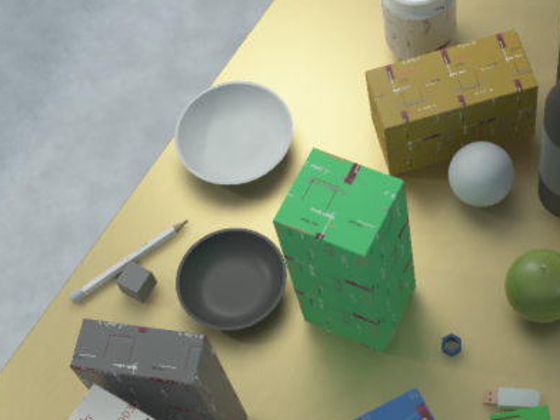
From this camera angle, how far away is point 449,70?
3.615 ft

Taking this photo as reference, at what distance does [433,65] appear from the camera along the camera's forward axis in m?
1.107

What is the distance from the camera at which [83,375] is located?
3.026 feet

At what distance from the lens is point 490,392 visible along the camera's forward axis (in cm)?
104.1

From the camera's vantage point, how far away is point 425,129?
1.099 m

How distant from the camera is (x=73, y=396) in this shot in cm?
109.9
